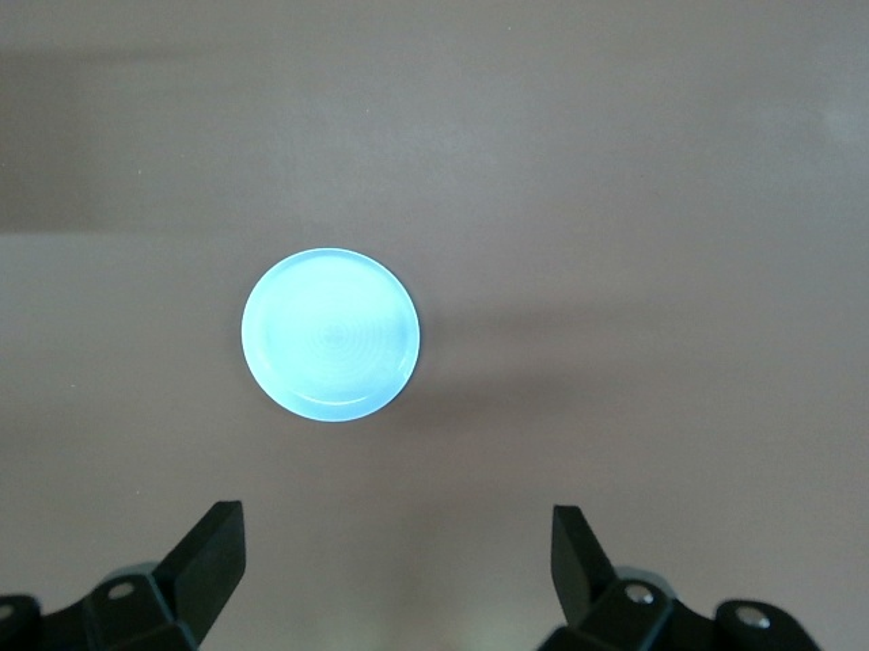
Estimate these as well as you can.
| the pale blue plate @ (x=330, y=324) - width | 0.186 m |
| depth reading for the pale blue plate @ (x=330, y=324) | 0.558 m |
